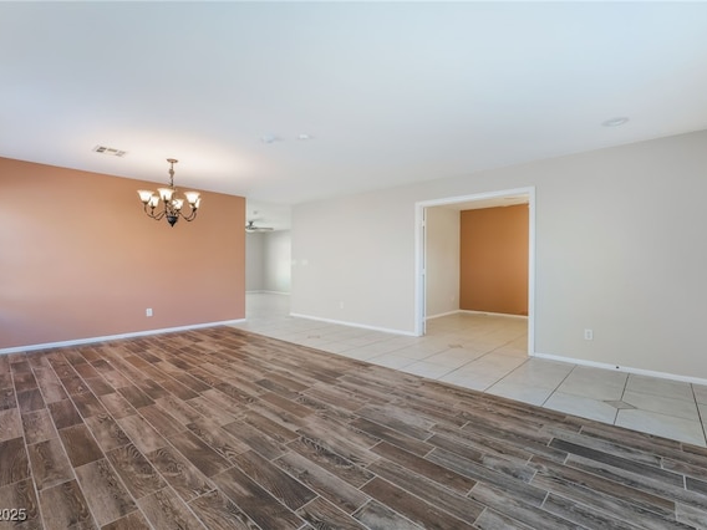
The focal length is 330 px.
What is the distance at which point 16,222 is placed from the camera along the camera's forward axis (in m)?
4.56

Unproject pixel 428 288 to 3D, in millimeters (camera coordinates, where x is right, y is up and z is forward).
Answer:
(1682, -510, 7450)

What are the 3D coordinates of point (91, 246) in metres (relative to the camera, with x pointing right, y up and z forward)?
(-4.02, 0.28, 5.16)

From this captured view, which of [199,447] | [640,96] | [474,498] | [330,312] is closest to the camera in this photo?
[474,498]

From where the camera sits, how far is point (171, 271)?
5.99m

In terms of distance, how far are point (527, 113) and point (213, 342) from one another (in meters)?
5.02

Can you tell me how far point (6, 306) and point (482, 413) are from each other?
6.00 meters

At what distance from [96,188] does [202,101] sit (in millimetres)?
3616

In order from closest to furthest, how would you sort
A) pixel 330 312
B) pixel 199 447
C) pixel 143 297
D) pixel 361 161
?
pixel 199 447 < pixel 361 161 < pixel 143 297 < pixel 330 312

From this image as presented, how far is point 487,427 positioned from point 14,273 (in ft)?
19.9

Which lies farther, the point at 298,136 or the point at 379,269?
the point at 379,269

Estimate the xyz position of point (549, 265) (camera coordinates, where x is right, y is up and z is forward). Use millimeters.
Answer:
(2555, -6, 4348)

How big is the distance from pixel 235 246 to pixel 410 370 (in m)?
4.57

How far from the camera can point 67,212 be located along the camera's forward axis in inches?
195

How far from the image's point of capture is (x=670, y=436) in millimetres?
2409

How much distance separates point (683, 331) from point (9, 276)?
8165 millimetres

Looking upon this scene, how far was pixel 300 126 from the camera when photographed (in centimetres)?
331

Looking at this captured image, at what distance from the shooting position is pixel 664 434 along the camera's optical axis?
2.43m

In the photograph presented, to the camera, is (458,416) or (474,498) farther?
(458,416)

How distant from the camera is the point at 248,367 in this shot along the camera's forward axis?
396 centimetres

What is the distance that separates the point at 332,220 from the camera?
7.02 meters

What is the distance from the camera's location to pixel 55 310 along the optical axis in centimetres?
486
